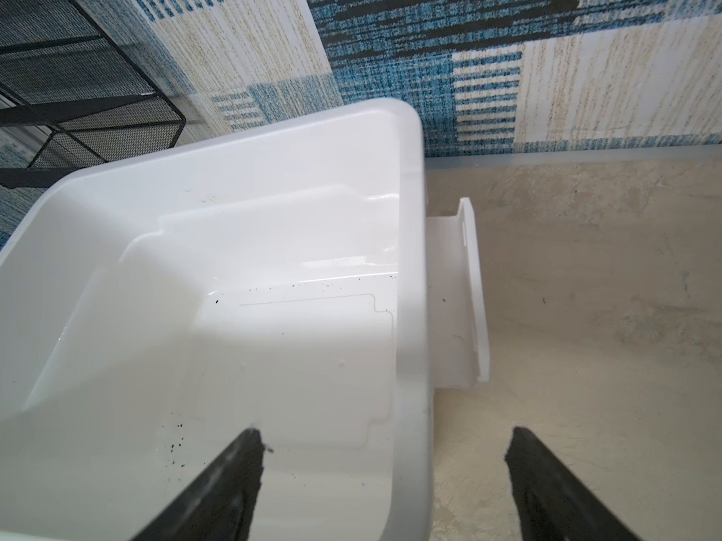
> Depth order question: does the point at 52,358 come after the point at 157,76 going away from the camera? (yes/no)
no
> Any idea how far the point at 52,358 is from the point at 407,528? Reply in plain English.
It's about 33.6 centimetres.
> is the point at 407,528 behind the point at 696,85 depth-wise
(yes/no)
no
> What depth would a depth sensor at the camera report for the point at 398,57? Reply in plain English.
Close to 34.5 centimetres.
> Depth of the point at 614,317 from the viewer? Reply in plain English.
25.4 centimetres from the camera.
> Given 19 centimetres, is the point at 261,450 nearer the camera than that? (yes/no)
yes
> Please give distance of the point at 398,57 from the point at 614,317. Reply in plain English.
32.3 centimetres
